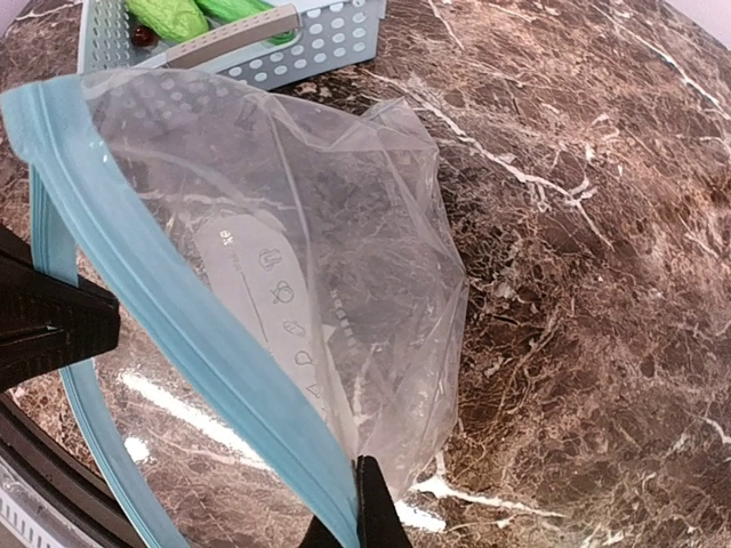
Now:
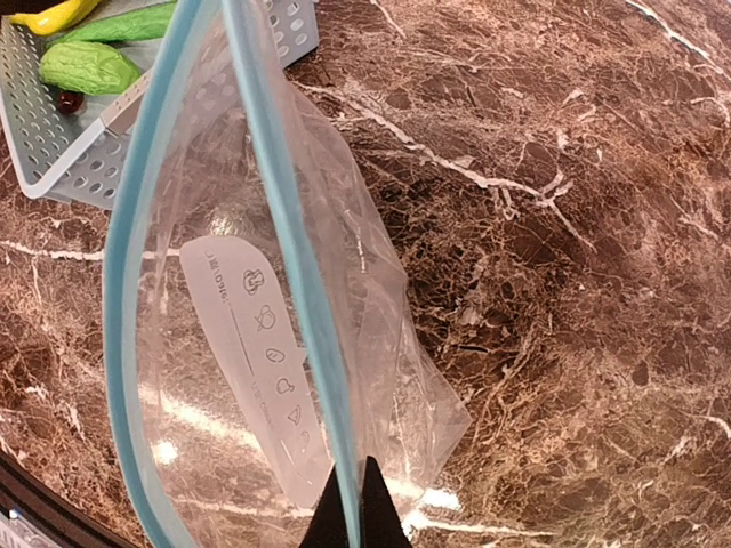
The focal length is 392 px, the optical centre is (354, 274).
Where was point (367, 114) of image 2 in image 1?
[427, 106]
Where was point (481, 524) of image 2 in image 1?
[498, 497]
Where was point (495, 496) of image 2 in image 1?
[514, 468]
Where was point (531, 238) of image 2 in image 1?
[560, 230]
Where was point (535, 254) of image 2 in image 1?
[562, 244]
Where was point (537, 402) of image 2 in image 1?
[558, 378]
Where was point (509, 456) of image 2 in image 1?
[530, 428]
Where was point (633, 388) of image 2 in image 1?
[641, 378]
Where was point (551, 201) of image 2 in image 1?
[577, 202]
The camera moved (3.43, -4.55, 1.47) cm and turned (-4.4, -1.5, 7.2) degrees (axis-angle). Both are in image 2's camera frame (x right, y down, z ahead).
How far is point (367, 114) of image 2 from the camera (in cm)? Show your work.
Same point in image 1: (427, 106)
Lens distortion: too large to triangulate
Estimated depth ≈ 23.9 cm
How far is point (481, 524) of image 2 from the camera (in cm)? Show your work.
Same point in image 1: (498, 497)
Lens distortion: too large to triangulate
Estimated depth ≈ 20.8 cm
